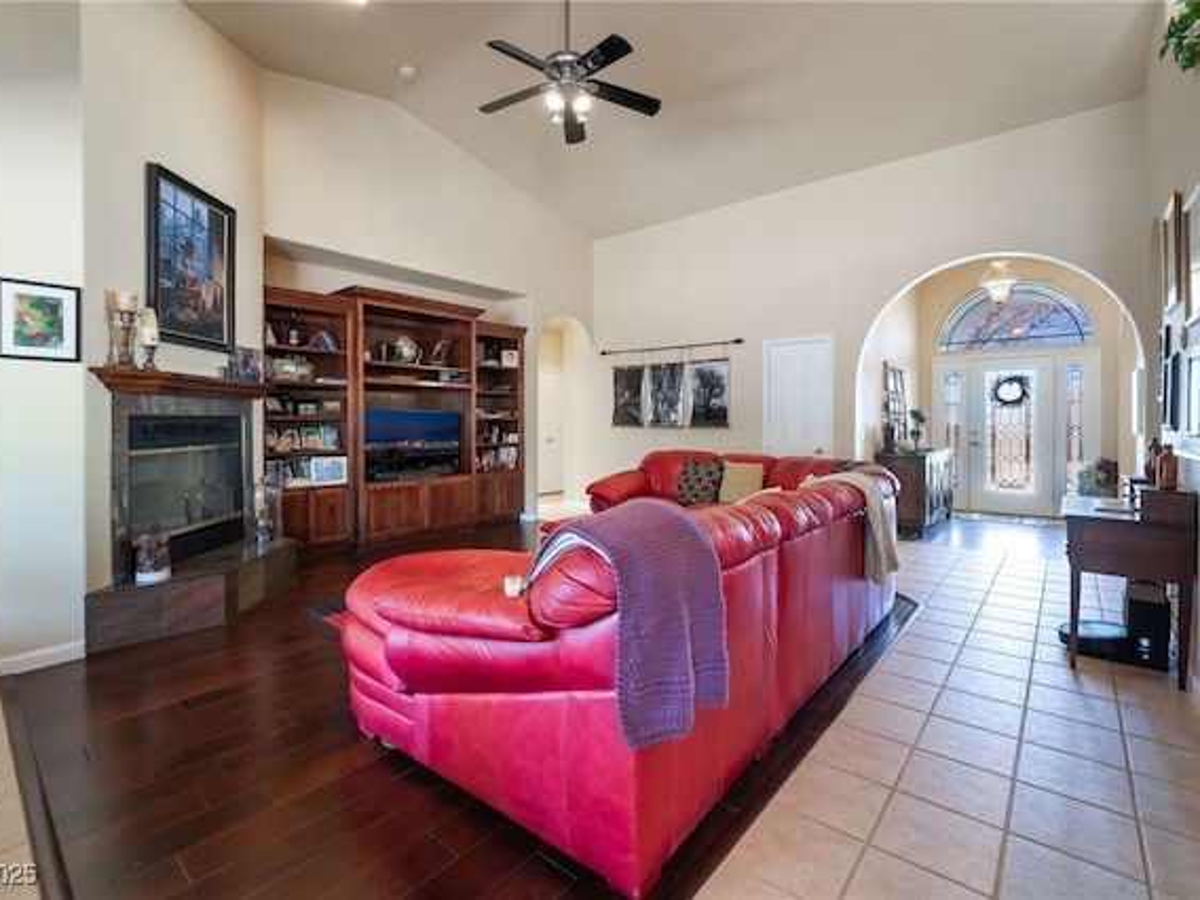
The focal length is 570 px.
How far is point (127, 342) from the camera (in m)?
3.20
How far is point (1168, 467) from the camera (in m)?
2.59
